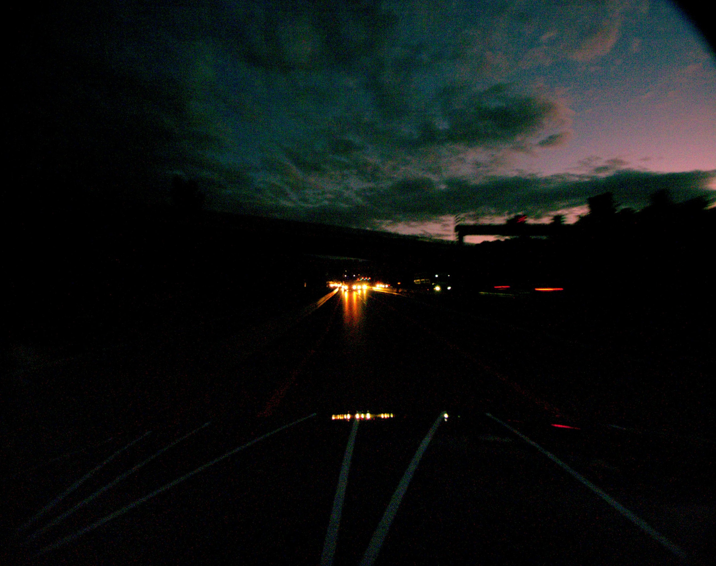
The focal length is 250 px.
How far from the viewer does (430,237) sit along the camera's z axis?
3755 centimetres

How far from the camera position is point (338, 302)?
22037mm

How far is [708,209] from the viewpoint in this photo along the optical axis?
2834 cm

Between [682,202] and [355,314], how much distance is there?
42867 mm

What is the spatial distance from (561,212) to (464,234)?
915cm

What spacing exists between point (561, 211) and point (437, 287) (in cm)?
2234

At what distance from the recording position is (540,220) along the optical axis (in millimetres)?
23584

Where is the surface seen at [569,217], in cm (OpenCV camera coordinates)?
(1967, -635, 2354)

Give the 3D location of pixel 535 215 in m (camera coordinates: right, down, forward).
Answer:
(16.03, -6.40, 22.93)

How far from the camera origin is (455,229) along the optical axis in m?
24.1

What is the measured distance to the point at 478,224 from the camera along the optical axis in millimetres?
23502

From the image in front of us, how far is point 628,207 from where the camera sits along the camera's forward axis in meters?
45.9

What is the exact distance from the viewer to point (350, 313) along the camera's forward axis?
1348cm

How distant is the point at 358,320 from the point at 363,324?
0.96 metres

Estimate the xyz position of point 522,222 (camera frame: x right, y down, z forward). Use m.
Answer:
(15.07, -5.83, 23.23)

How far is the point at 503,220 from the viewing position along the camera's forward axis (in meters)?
23.4
